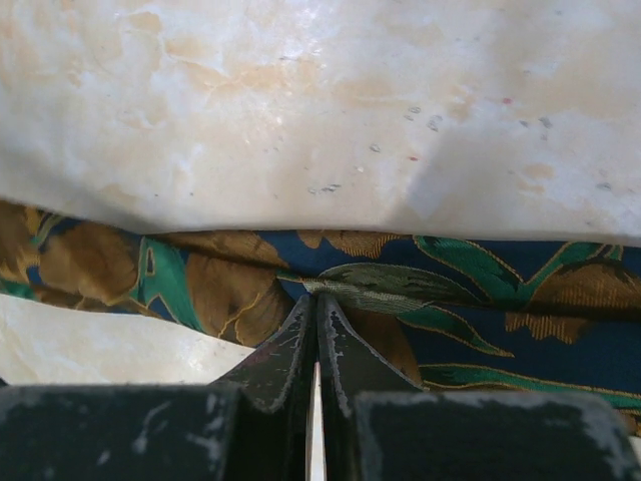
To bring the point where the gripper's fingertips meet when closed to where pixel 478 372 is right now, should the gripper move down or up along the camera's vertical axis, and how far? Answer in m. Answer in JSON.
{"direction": "down", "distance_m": 0.018}

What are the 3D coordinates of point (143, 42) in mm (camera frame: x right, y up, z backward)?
(-63, 70, -154)

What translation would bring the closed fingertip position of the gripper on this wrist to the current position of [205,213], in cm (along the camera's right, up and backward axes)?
(-4.3, 3.2, -1.7)

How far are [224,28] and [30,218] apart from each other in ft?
0.447

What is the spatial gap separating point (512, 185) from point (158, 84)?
0.125 metres

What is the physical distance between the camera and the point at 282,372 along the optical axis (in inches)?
3.24

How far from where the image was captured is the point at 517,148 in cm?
11.4

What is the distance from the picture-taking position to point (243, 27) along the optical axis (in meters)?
0.136

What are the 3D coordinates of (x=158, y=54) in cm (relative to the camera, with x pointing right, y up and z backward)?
(-5.7, 6.5, -15.3)

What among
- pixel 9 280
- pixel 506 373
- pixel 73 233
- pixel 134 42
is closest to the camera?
pixel 506 373

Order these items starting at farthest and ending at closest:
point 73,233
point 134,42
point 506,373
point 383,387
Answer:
point 73,233
point 134,42
point 506,373
point 383,387

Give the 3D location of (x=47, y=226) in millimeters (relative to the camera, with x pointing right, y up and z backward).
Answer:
(-124, 6, -197)

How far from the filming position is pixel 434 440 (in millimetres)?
30

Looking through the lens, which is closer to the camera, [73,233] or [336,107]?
[336,107]

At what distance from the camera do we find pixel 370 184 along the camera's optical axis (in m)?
0.135

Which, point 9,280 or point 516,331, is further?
point 9,280

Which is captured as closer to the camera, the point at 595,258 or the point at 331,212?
the point at 595,258

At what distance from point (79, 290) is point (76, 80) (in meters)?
0.088

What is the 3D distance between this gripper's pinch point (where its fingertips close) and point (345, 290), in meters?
0.012

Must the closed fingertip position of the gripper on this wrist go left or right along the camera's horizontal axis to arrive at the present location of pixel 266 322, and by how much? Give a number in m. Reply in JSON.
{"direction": "left", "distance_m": 0.018}

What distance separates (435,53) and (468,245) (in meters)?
0.054

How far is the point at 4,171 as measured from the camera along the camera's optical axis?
211mm

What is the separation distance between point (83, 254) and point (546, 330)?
0.583 ft

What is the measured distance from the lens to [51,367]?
0.251 meters

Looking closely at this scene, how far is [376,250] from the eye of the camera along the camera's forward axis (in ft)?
0.448

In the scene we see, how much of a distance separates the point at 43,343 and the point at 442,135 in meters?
0.245

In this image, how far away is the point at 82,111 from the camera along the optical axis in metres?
0.177
